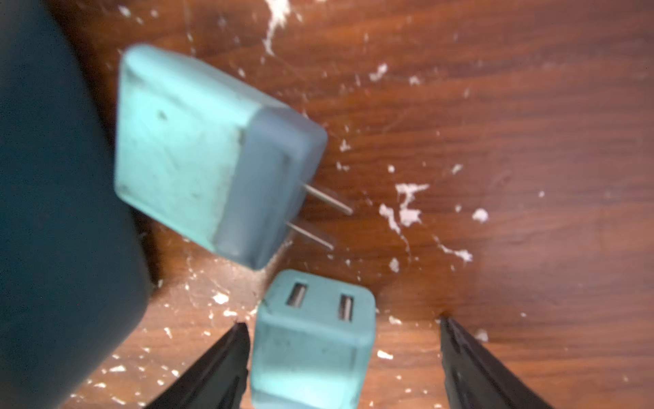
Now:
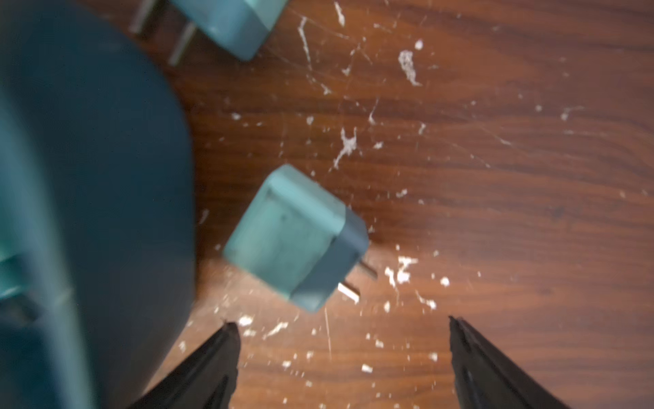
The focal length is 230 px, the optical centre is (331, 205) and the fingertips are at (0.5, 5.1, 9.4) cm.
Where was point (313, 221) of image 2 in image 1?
[201, 110]
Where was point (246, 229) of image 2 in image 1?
[124, 147]
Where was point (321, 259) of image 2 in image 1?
[234, 175]
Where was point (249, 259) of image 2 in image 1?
[144, 197]
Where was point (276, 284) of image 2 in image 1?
[189, 228]
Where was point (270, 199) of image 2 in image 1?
[134, 85]
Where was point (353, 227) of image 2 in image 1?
[278, 117]
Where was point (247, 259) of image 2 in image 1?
[141, 196]
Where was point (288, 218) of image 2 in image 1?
[169, 115]
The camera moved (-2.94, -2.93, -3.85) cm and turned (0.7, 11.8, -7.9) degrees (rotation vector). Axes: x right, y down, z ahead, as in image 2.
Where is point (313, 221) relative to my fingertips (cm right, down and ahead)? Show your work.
Match in image 1: (201, 110)
Lens distortion: small
Without the rotation = (201, 110) rotated by (-0.7, -11.8, 7.9) degrees = (148, 76)
Disparity in x = 148 - 313 = -165 px
Pixels from centre = 148 - 331 = -183 px
Depth = (focal length × move right - pixels from centre × move ahead) / disparity = (230 × (-2.94) - (-183) × (-3.85)) / (-165) = (-676.2 - 704.55) / (-165) = -1380.75 / (-165) = 8.4 cm
Right of the camera = (x - centre x) × depth / focal length = (313 - 331) × 8.4 / 230 = -0.7 cm
Down from the camera = (y - centre y) × depth / focal length = (221 - 205) × 8.4 / 230 = 0.6 cm
Offset = (right, down, depth) - fingertips = (-0.7, 0.6, 8.4) - (0.5, 5.1, 9.4) = (-1.2, -4.5, -1.0) cm
Would the fingertips close on that exact spot? no
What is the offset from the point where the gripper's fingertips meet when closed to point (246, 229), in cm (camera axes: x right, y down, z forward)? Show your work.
Match in image 1: (124, 147)
Lens distortion: small
Without the rotation = (124, 147) rotated by (-0.7, -11.8, 7.9) degrees = (32, 97)
Disparity in x = 32 - 246 = -214 px
Pixels from centre = 32 - 331 = -299 px
Depth = (focal length × move right - pixels from centre × move ahead) / disparity = (230 × (-2.94) - (-299) × (-3.85)) / (-214) = (-676.2 - 1151.15) / (-214) = -1827.35 / (-214) = 8.5 cm
Right of the camera = (x - centre x) × depth / focal length = (246 - 331) × 8.5 / 230 = -3.1 cm
Down from the camera = (y - centre y) × depth / focal length = (229 - 205) × 8.5 / 230 = 0.9 cm
Offset = (right, down, depth) - fingertips = (-3.1, 0.9, 8.5) - (0.5, 5.1, 9.4) = (-3.6, -4.2, -0.9) cm
Would the fingertips close on that exact spot? no
